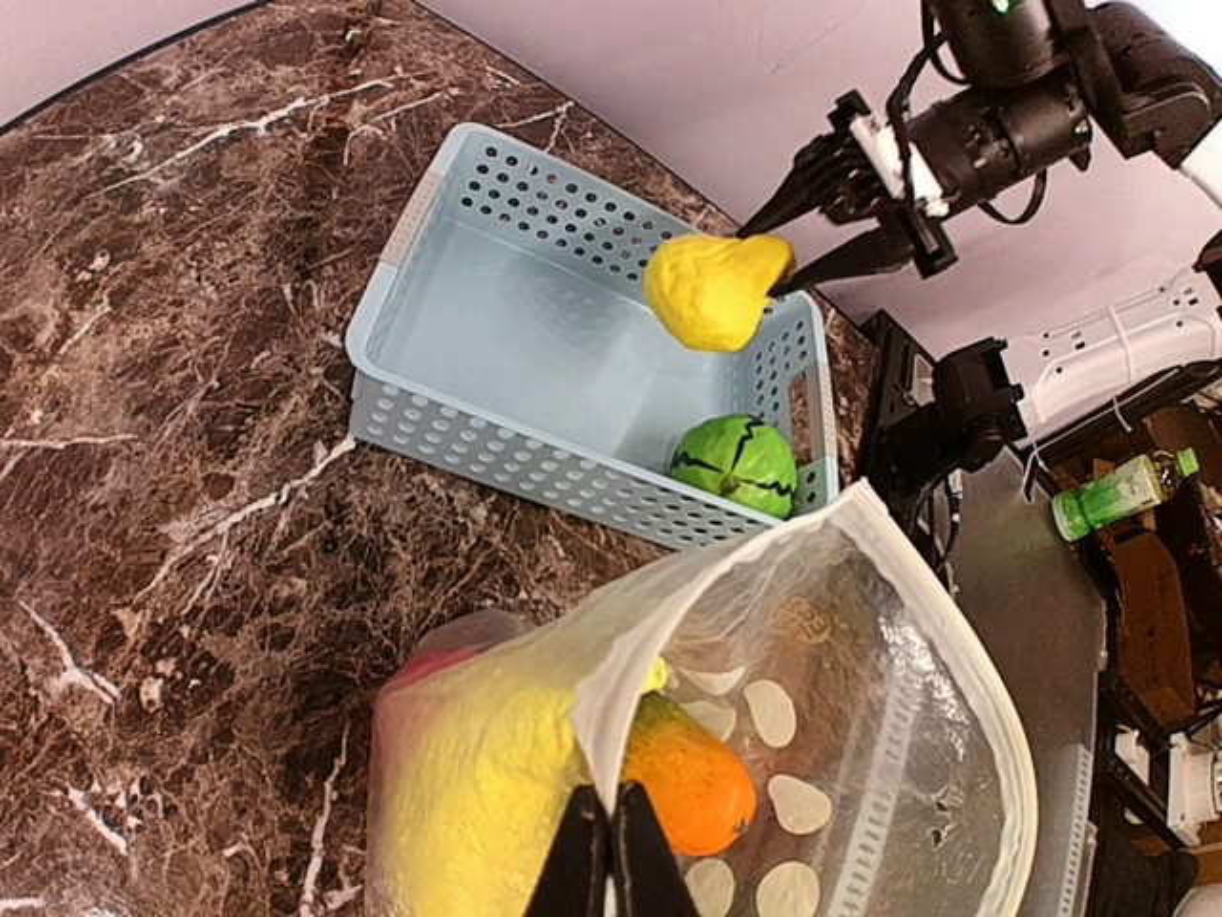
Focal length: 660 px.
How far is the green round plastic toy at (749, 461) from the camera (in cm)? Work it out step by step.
Actual span ~ 7.4 cm
Endpoints: (683, 436), (797, 480)
Span in pixels = sqrt((797 - 683)**2 + (480 - 436)**2) = 122 px
Depth = focal length * actual span / span in pixels = 660 * 7.4 / 122 = 40.0 cm
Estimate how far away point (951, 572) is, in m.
0.55
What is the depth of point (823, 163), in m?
0.23
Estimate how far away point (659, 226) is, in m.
0.43
